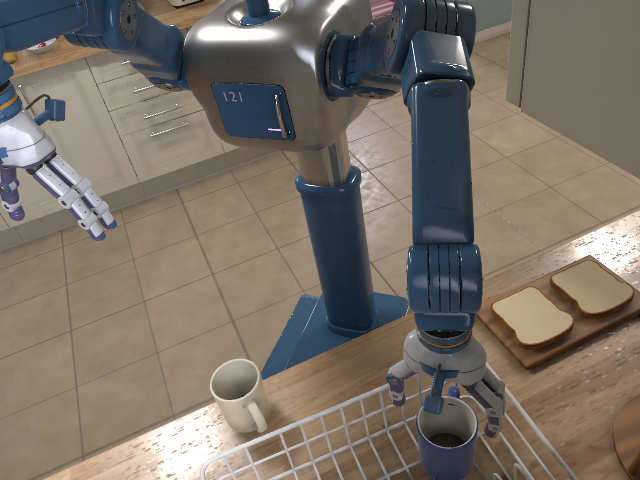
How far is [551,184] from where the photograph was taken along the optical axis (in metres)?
2.698

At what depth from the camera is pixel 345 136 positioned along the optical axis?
136.6 cm

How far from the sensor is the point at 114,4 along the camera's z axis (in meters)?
0.797

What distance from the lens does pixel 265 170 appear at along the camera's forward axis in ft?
10.440

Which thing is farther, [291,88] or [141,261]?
[141,261]

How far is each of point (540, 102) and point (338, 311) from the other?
140.6 cm

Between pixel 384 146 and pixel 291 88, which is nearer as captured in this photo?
pixel 291 88

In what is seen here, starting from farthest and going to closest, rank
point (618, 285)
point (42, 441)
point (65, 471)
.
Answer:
point (42, 441) → point (618, 285) → point (65, 471)

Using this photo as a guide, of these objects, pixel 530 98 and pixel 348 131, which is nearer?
pixel 530 98

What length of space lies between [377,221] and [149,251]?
3.779 ft

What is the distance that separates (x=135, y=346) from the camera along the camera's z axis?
229.8 centimetres

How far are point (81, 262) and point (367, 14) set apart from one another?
218.1 cm

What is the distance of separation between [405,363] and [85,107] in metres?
2.490

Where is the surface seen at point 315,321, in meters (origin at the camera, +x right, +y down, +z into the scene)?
(-0.016, 0.281, 1.896)

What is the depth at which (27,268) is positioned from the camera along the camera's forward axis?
2.814 metres

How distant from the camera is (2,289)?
2715 mm

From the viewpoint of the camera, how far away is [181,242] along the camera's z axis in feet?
9.143

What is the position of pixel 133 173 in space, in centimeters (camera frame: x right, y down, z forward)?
(-100.0, -35.7, 295.0)

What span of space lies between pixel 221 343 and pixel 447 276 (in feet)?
6.035

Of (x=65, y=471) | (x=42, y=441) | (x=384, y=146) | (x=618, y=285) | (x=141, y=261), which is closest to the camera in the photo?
(x=65, y=471)

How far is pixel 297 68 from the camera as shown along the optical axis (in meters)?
0.971

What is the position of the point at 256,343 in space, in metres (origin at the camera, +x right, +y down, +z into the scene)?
(-0.255, 0.416, 2.213)

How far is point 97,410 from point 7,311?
2.828ft
